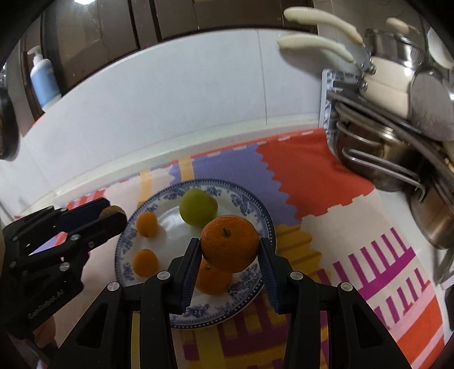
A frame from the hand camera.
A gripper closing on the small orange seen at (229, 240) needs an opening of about 4 cm.
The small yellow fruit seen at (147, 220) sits 22 cm from the camera.
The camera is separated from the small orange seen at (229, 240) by 10 cm.
